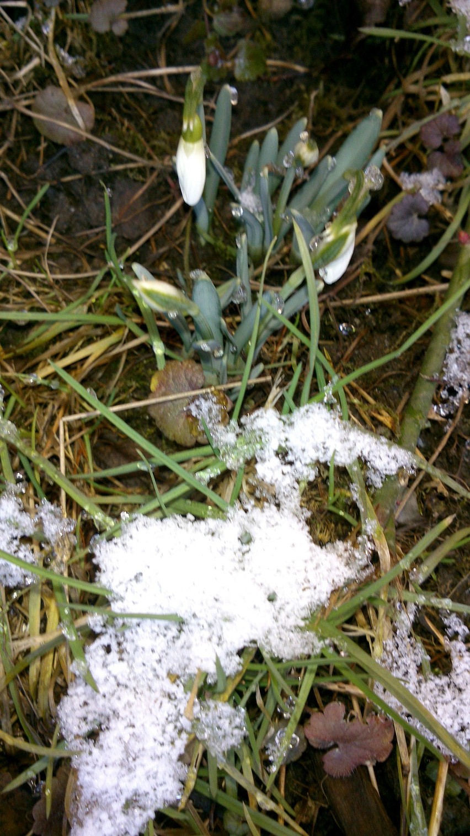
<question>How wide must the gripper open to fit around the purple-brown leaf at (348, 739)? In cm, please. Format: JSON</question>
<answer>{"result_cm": 2.3}</answer>
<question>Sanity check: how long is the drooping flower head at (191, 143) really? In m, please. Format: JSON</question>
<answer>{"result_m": 0.035}</answer>
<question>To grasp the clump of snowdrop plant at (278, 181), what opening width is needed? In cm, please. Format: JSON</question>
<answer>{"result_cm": 5.5}</answer>
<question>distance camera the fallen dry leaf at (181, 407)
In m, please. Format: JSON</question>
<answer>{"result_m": 0.188}</answer>
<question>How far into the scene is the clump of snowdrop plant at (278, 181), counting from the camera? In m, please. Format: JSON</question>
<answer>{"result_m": 0.197}</answer>
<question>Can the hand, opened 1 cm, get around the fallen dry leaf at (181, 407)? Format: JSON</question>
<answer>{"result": false}</answer>
